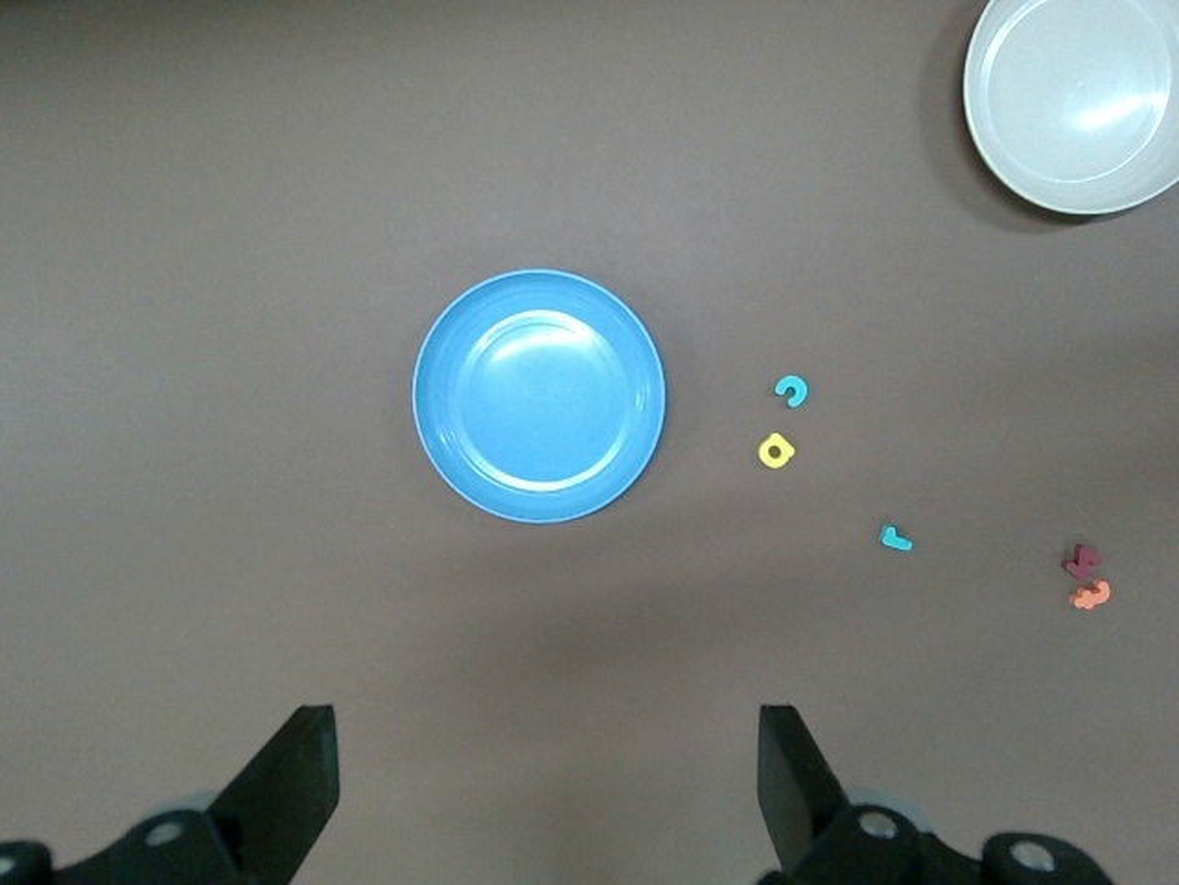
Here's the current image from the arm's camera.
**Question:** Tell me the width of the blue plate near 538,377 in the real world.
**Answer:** roughly 19.8 centimeters

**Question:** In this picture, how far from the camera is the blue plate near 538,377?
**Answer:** Its depth is about 57.5 centimeters.

